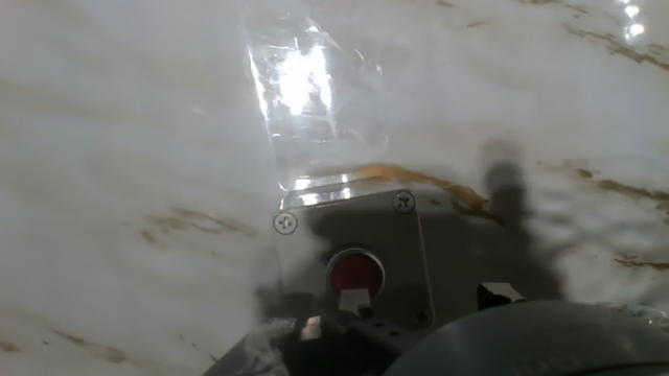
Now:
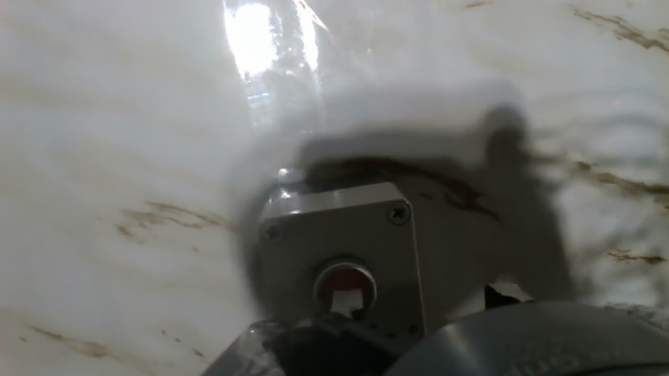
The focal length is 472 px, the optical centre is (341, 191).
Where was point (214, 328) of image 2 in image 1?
[230, 333]
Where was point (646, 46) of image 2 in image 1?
[638, 60]
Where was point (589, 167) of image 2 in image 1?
[591, 175]
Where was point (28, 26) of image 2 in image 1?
[69, 46]
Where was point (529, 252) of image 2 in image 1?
[536, 258]
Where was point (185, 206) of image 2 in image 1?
[205, 211]
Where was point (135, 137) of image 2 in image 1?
[161, 146]
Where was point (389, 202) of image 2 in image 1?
[394, 191]
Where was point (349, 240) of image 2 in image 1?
[359, 229]
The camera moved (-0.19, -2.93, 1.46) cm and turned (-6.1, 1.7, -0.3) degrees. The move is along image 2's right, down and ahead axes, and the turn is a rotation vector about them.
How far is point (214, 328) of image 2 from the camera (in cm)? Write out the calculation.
In image 1: (230, 333)
Lens distortion: small
With the camera's turn undone = (230, 333) rotated by (6.1, -1.7, 0.3) degrees = (218, 280)
Parallax in y = 280 - 328 = -48 px
Pixels from centre = 280 - 191 = 89 px
Depth = (focal length × move down - pixels from centre × move ahead) / parallax = (472 × (-2.93) - 89 × 1.46) / (-48) = (-1382.96 - 129.94) / (-48) = -1512.9 / (-48) = 31.5 cm
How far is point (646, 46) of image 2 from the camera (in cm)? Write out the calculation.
In image 1: (638, 60)
Lens distortion: small
With the camera's turn undone = (638, 60) rotated by (6.1, -1.7, 0.3) degrees = (630, 9)
Parallax in y = 9 - 46 = -37 px
Pixels from centre = 9 - 191 = -182 px
Depth = (focal length × move down - pixels from centre × move ahead) / parallax = (472 × (-2.93) - (-182) × 1.46) / (-37) = (-1382.96 - (-265.72)) / (-37) = -1117.24 / (-37) = 30.2 cm
